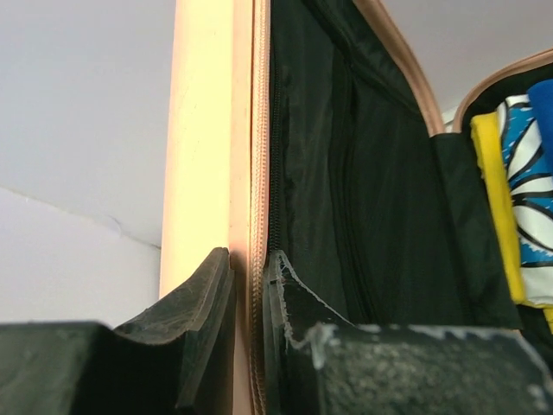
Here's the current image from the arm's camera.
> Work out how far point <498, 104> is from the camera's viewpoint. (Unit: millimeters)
Approximately 495 millimeters.
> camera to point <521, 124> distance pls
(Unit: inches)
Approximately 17.9 inches.
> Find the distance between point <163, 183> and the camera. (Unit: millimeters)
Depth: 662 millimeters.
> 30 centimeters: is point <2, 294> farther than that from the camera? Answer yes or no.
Yes.
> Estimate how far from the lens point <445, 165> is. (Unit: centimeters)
47.1 centimeters from the camera.
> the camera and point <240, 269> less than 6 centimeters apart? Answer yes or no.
No.
